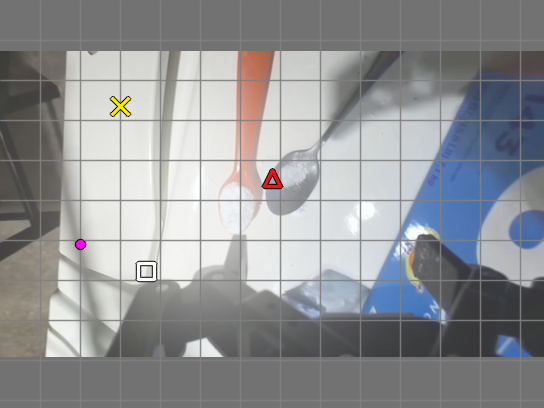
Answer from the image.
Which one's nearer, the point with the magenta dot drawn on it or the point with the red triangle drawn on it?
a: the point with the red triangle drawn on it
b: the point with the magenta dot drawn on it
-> a
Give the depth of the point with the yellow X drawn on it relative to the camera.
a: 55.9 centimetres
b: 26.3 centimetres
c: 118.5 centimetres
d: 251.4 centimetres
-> b
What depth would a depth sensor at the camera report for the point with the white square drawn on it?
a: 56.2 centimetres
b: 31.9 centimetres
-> b
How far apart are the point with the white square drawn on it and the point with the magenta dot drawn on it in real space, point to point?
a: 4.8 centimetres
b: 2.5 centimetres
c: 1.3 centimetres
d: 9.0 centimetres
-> d
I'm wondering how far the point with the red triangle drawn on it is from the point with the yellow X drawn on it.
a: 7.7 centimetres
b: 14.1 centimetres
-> b
